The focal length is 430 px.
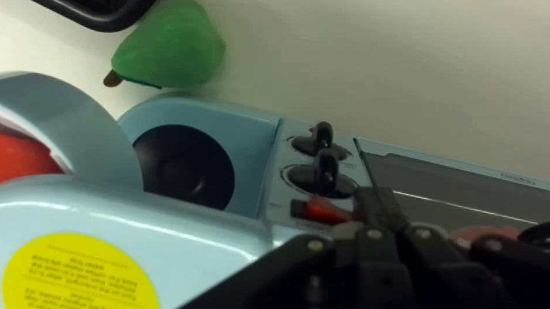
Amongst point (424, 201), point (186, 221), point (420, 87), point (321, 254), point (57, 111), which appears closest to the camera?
point (321, 254)

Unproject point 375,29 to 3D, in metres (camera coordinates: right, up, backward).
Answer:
(0.078, 0.097, -0.329)

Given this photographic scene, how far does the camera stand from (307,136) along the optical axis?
0.285 meters

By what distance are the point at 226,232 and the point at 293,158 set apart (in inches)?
3.39

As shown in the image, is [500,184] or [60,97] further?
[500,184]

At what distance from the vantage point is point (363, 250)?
117 mm

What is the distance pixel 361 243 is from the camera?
0.401ft

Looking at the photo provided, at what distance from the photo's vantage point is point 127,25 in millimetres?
320

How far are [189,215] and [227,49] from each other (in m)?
0.208

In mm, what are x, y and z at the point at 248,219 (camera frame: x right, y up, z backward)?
(-10, -26, -170)

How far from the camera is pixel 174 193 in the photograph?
0.340 metres

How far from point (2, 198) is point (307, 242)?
12.1 cm

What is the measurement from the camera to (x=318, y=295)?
4.78 inches

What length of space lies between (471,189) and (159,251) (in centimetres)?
21.5

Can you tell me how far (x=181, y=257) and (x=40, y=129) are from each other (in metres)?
0.074

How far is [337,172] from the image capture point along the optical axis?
21.5 cm

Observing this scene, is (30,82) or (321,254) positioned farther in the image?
(30,82)

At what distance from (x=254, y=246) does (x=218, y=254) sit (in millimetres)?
14

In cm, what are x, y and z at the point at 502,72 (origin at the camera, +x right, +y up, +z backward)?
(18.1, 6.5, -33.2)

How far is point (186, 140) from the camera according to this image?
0.330 metres

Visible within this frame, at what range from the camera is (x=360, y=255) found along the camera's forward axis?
11.4cm

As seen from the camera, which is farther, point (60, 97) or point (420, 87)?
point (420, 87)

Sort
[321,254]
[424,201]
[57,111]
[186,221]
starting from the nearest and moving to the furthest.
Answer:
[321,254] < [186,221] < [57,111] < [424,201]
